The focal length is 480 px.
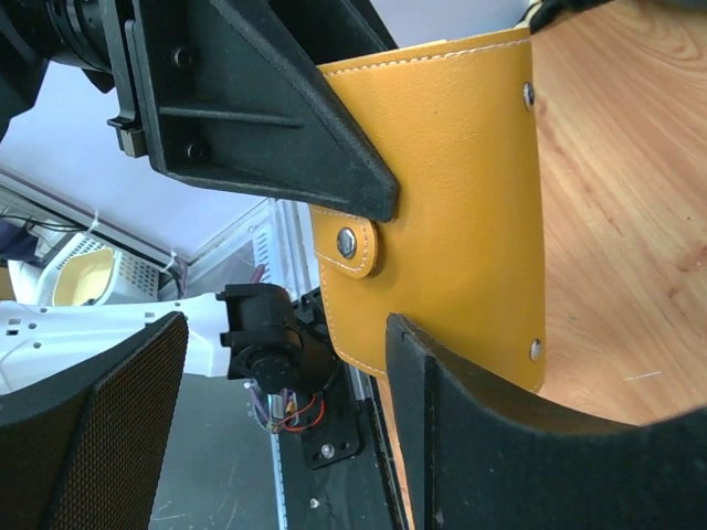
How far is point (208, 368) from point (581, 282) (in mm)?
322

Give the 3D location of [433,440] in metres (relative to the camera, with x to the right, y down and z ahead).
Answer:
(0.016, 0.035, 0.098)

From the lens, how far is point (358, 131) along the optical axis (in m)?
0.128

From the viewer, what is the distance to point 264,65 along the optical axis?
5.13 inches

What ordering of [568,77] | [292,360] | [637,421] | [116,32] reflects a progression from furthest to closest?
[568,77], [292,360], [637,421], [116,32]

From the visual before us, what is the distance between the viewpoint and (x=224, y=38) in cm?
13.4

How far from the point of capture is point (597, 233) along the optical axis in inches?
16.47

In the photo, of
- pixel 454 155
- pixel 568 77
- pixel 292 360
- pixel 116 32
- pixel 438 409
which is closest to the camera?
pixel 438 409

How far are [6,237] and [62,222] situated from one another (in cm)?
72.3

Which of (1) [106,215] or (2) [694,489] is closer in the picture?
(2) [694,489]

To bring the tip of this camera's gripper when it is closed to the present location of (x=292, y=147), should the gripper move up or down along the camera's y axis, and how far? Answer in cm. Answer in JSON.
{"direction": "up", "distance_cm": 5.3}

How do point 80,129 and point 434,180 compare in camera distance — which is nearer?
point 434,180

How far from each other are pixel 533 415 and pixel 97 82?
25.4 cm

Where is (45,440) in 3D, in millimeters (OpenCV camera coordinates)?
(-45, 26, 65)

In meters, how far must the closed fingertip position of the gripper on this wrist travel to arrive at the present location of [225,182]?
0.049

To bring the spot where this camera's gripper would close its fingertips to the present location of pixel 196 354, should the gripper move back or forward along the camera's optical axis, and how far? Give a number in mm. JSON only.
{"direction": "forward", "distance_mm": 246}

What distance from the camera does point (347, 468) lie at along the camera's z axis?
0.456m

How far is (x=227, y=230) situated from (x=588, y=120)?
51.4 cm

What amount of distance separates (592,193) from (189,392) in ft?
1.786

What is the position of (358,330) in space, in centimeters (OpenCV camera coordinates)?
(0.1, 2.2, 15.9)

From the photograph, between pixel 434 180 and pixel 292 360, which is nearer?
pixel 434 180

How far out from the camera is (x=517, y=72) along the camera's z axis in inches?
4.49

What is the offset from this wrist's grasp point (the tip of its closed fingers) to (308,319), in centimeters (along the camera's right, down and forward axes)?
(-3.2, 4.5, 40.7)

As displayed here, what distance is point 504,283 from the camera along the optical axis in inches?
5.18

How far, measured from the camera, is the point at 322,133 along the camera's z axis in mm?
130

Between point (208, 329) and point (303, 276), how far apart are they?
0.737 feet

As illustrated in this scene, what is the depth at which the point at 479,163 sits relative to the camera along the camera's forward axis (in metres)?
0.119
